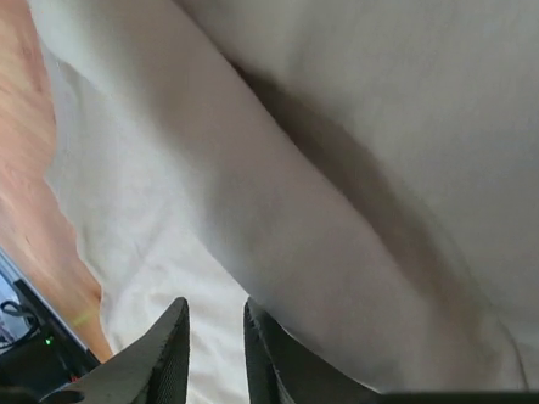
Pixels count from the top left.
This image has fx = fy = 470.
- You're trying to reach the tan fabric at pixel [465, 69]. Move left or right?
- Right.
